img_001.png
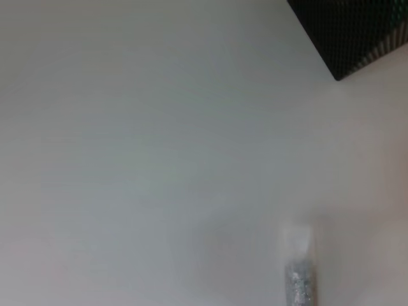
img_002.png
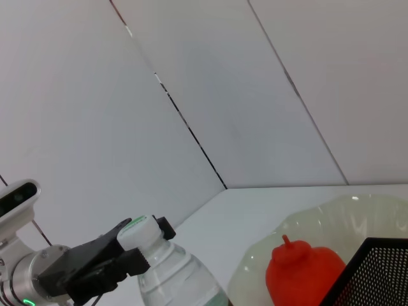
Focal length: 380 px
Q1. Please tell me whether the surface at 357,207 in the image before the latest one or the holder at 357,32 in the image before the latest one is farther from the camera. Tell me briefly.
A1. My answer is the surface at 357,207 in the image before the latest one.

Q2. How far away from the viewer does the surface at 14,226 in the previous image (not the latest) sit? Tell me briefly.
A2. The depth is 192 millimeters.

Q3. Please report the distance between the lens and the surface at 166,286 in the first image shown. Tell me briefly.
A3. Close to 190 millimeters.

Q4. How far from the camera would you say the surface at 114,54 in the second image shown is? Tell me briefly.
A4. Looks like 893 millimeters.

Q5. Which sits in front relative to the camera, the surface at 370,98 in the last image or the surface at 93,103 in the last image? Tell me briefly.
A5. The surface at 370,98 in the last image is closer to the camera.

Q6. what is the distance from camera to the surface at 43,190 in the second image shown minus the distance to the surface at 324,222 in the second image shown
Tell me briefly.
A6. It's 349 millimeters farther away.

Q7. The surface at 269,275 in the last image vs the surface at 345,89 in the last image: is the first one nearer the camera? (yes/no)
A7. Yes.

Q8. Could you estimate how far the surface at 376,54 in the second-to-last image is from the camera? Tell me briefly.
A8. The depth is 187 millimeters.

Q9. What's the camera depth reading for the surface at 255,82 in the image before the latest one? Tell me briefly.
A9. Its depth is about 205 millimeters.

